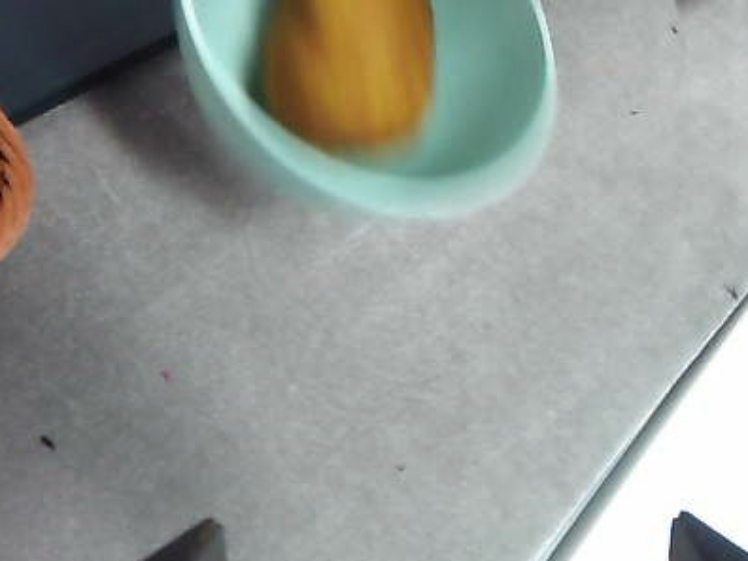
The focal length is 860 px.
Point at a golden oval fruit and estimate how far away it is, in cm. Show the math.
Location: (348, 46)
Edges: (259, 51), (435, 51)
Span in the image = 435 - 259 = 176 px
Physical span: about 6.4 cm
Distance = focal length * physical span / span in the image = 860 * 6.4 / 176 = 31.3 cm
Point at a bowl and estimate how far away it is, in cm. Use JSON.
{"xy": [493, 144], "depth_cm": 31.7}
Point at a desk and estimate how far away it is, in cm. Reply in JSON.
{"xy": [305, 407], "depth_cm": 31.9}
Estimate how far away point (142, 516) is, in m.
0.283
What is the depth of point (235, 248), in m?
0.329
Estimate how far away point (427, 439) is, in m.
0.336
